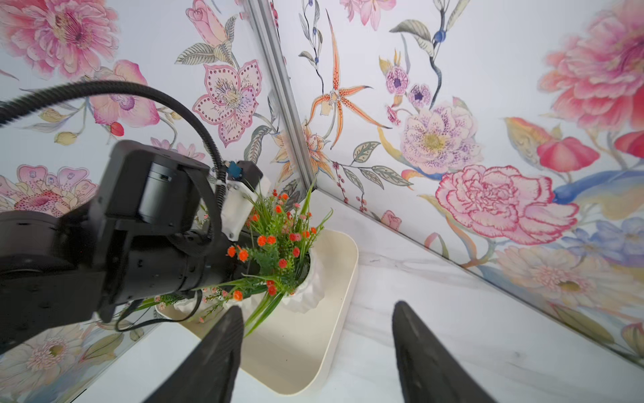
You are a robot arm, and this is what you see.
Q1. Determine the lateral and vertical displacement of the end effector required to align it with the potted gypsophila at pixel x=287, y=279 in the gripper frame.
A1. Left: 0.035 meters, down: 0.121 meters.

